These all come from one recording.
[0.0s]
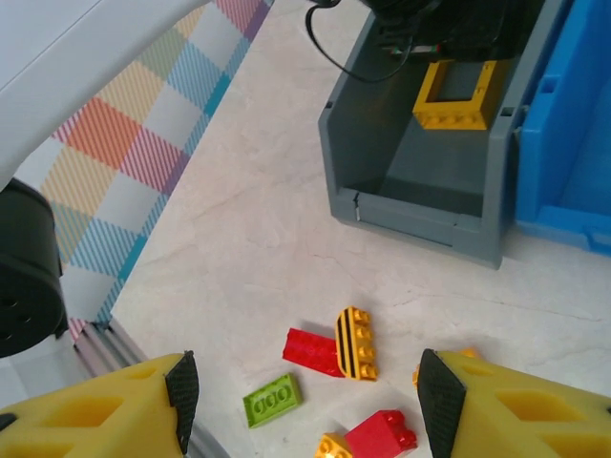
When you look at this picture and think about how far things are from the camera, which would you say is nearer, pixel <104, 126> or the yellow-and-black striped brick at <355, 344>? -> The yellow-and-black striped brick at <355, 344>.
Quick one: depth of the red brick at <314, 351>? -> 0.352 m.
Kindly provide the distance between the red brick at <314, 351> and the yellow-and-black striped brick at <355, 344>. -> 0.051 m.
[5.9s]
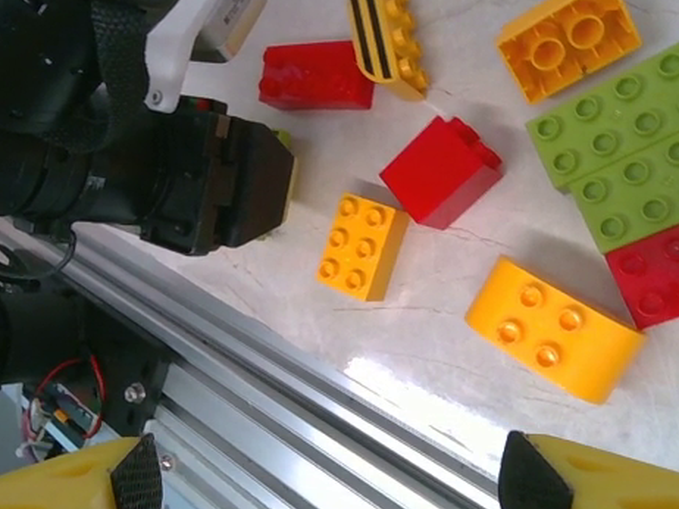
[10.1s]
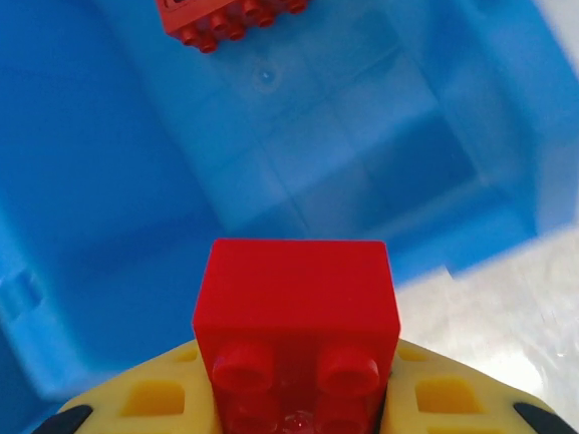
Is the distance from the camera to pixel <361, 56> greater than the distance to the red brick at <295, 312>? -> Yes.
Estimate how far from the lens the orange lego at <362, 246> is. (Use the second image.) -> 0.282 m.
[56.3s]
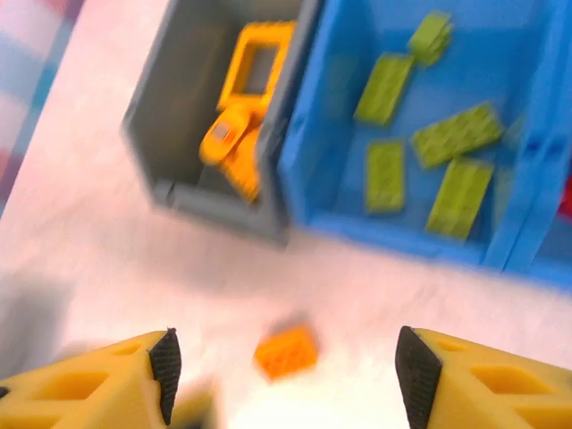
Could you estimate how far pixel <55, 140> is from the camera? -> 0.536 m.
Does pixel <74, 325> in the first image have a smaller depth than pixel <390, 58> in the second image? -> No.
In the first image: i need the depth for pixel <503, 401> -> 0.068 m.
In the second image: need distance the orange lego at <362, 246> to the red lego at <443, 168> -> 0.057 m.
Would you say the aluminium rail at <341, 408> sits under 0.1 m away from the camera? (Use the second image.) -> No.
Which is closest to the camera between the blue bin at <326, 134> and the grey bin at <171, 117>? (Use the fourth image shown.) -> The blue bin.
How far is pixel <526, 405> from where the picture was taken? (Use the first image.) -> 0.070 m.
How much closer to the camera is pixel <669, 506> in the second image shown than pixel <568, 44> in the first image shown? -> 0.152 m.
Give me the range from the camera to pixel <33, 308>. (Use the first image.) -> 0.192 m.
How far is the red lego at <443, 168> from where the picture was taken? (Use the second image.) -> 0.251 m.
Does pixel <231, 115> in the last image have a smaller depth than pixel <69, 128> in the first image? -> Yes.
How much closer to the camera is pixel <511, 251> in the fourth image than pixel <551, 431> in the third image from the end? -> 0.037 m.
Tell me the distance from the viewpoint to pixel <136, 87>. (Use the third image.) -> 0.211 m.
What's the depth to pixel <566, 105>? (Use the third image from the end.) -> 0.238 m.
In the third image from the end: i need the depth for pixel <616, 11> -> 0.226 m.
